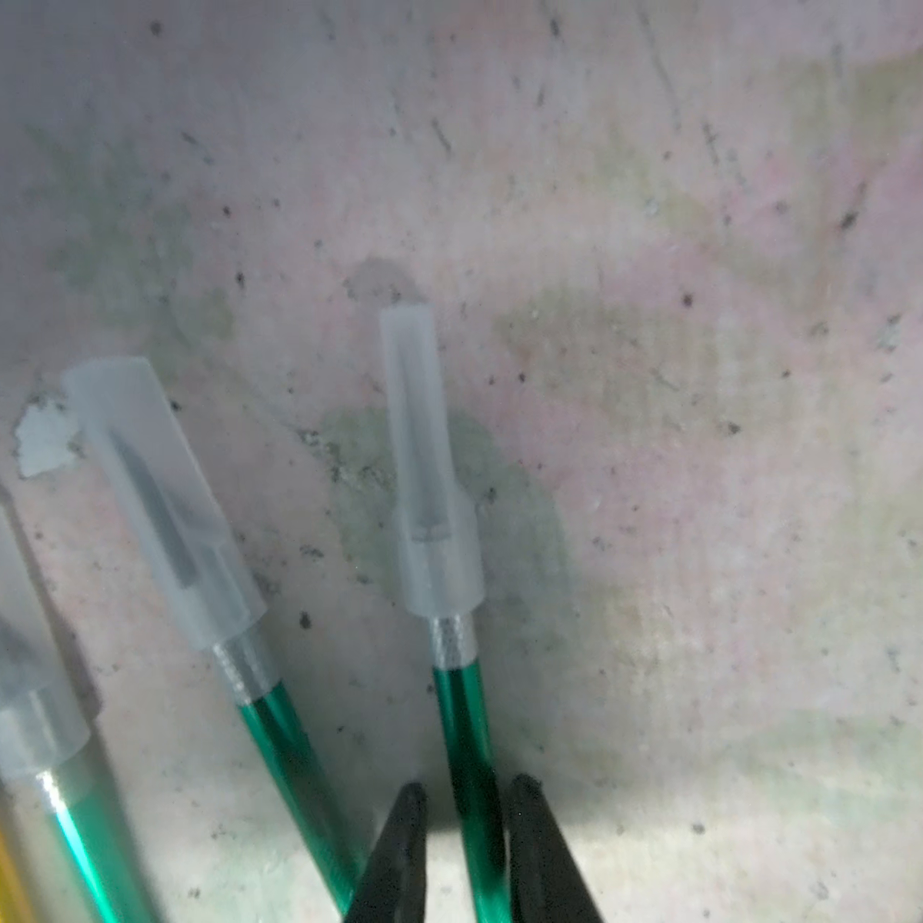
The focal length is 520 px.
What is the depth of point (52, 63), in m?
0.07
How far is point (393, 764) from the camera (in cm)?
8.9
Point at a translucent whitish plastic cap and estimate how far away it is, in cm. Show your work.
Location: (132, 431)
Edges: (124, 517), (204, 478)
Span in the image = √((204 - 124)² + (517 - 478)²) = 89 px
Physical span ≈ 1.4 cm
Distance from the camera = focal length × physical span / span in the image = 520 × 1.4 / 89 = 8.2 cm
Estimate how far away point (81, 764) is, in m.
0.09
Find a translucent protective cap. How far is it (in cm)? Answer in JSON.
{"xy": [440, 562], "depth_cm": 7.9}
